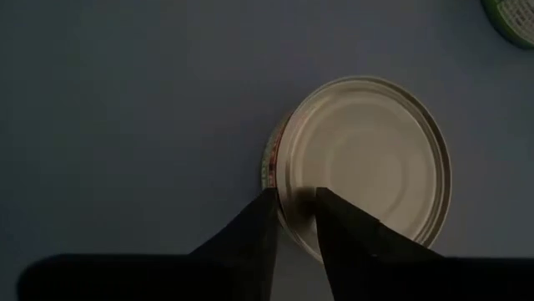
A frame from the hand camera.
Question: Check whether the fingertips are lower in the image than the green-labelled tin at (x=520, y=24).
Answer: Yes.

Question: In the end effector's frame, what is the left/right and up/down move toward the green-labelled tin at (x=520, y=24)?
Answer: Right 155 mm, up 72 mm.

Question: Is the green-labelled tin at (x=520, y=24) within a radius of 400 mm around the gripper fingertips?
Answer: Yes.

